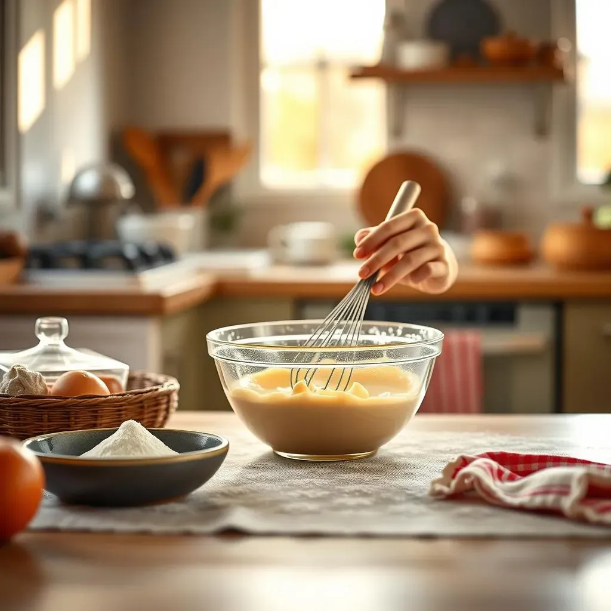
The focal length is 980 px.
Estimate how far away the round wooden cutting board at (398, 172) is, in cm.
357.0
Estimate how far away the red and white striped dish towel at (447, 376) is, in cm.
212.5
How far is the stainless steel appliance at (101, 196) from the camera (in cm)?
292.8
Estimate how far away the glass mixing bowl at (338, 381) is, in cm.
104.6
